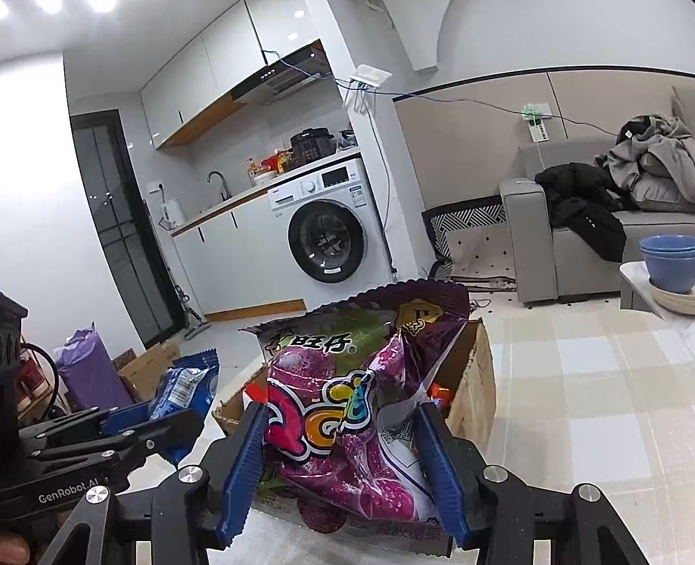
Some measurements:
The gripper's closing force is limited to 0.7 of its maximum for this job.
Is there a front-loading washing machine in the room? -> Yes, there is a white front-loading washing machine under the counter.
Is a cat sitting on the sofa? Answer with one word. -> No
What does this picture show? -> Black and blue gripper jaws hold a purple snack bag near a cardboard box on a checked tablecloth, with a kitchen area and a grey sofa behind.
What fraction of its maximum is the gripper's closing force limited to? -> The closing force is limited to 0.7 of its maximum.
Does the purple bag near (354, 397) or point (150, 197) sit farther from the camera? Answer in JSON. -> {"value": "point (150, 197)"}
